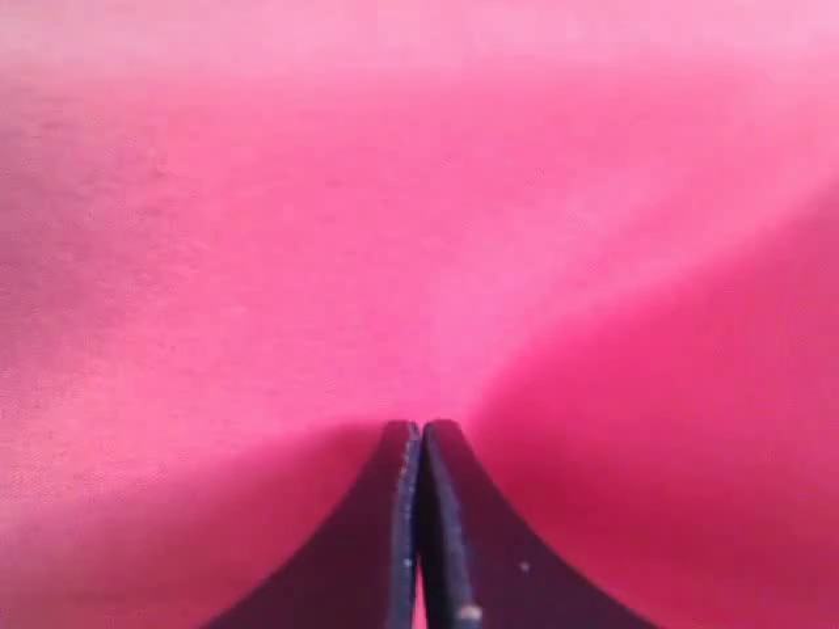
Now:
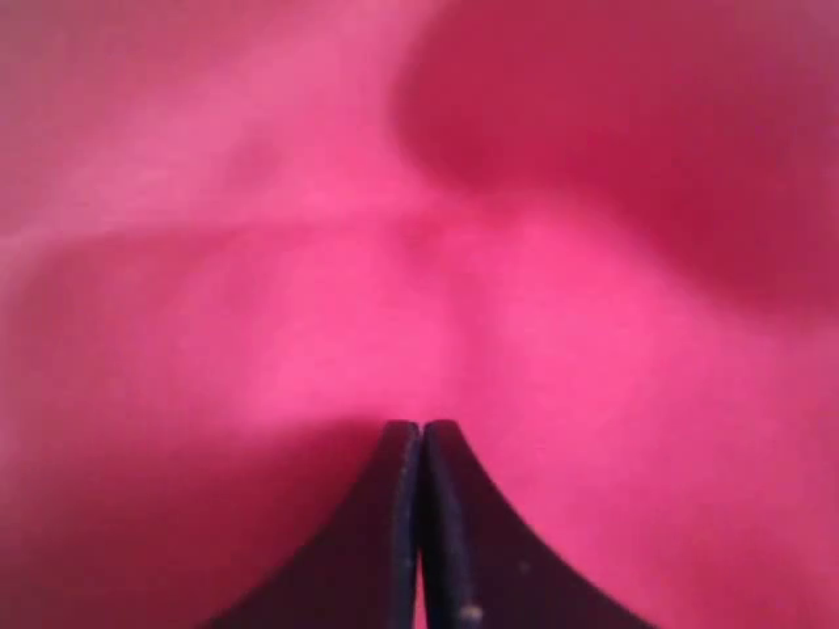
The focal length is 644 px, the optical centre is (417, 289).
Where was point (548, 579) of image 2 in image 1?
on the gripper
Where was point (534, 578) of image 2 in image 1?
on the gripper
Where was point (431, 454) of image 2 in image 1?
on the gripper
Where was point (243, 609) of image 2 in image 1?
on the gripper
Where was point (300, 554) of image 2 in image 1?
on the gripper
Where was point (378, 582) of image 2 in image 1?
on the gripper
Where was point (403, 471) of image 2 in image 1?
on the gripper
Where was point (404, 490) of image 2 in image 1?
on the gripper
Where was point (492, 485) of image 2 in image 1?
on the gripper
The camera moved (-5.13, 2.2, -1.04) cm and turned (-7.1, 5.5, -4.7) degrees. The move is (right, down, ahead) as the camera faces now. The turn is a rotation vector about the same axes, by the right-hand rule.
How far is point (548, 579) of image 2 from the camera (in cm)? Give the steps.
In image 1: it moves with the camera, so can't triangulate
Estimated depth ≈ 7.0 cm
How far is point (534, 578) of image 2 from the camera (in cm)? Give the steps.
In image 1: it moves with the camera, so can't triangulate
Estimated depth ≈ 7.0 cm
